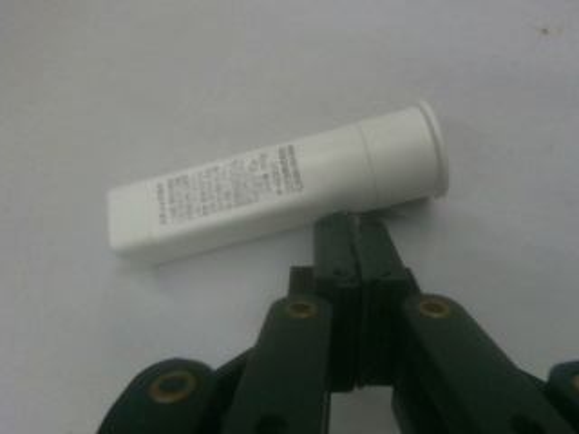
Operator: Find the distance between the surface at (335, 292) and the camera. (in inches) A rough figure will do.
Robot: 3
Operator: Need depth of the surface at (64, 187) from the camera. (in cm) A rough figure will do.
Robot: 14
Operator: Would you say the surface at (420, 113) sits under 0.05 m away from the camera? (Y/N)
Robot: N
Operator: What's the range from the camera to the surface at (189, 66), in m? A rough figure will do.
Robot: 0.15
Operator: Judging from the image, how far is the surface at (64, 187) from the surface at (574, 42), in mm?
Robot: 181
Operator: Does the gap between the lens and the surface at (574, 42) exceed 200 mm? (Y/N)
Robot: N
